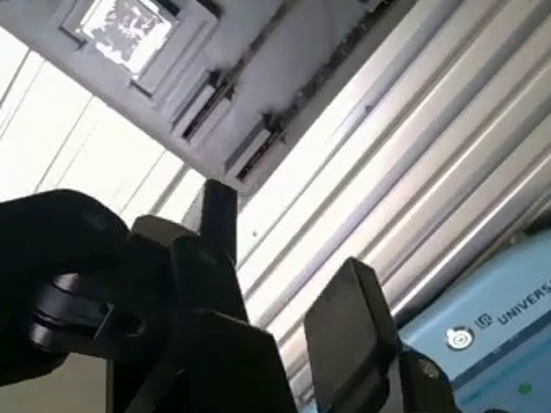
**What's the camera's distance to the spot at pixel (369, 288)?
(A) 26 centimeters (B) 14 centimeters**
B

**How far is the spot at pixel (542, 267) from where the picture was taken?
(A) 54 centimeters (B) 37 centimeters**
B

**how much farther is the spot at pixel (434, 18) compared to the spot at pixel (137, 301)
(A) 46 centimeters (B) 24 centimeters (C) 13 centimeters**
B

